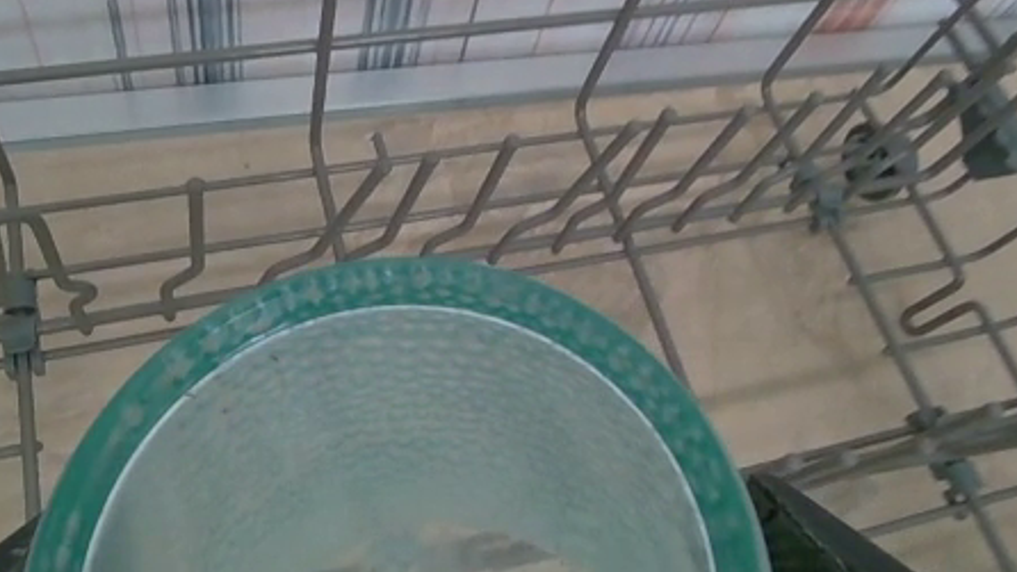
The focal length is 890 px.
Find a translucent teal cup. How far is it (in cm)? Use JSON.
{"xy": [397, 525], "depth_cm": 10.4}
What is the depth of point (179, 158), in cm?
37.8
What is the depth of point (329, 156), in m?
0.384
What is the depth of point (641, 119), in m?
0.419
